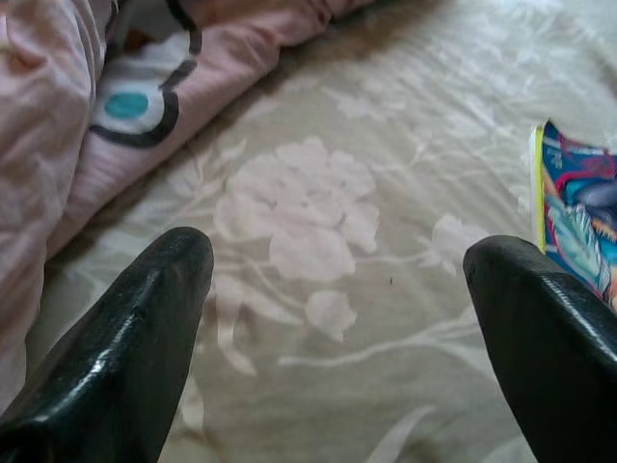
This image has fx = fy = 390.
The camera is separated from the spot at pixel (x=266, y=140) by 0.243 m.
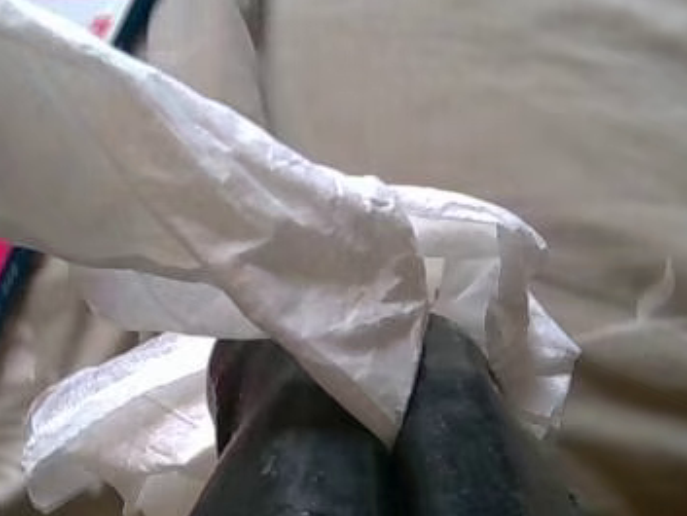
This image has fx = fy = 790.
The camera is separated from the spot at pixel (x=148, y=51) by 0.228 m.
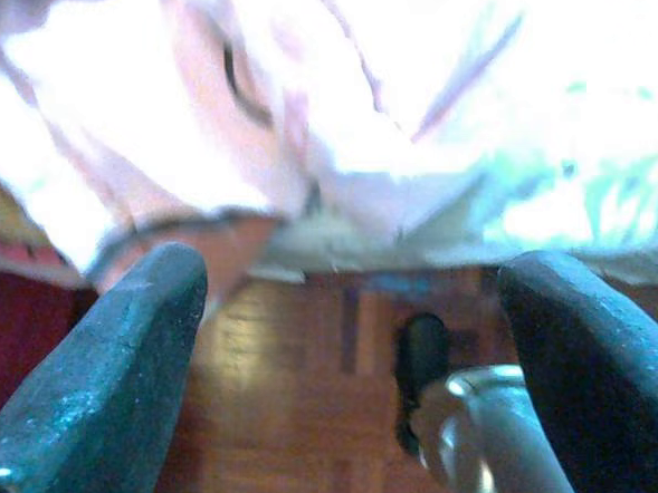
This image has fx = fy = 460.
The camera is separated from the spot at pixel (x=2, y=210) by 0.204 m.
